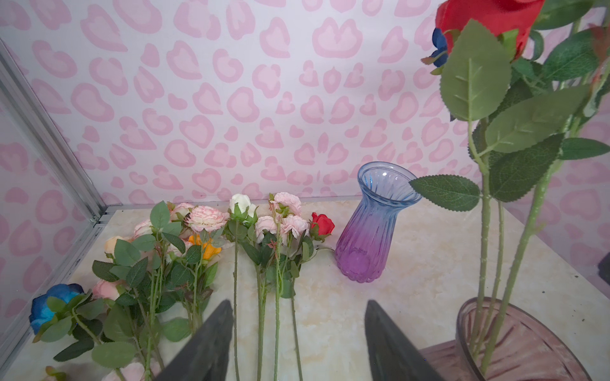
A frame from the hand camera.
When laying out callouts, which side of the long green stem seen at x=543, y=184, right or left, is farther from the gripper?
A) right
B) left

A)

Assuming grippers parked at each side edge of the image and the closer one picks things up, will the right gripper pick up the ribbed pink vase seen at x=532, y=356?
A) no
B) yes

B)

To approach the ribbed pink vase seen at x=532, y=356 from its side facing toward the gripper, should you come in from the right or left, in the camera's view?
A) left
B) right

A)

Which side should I shove the long green stem seen at x=543, y=184 from, left or right, so it slides out of the frame across the more distant side edge?
A) right
B) left

A)

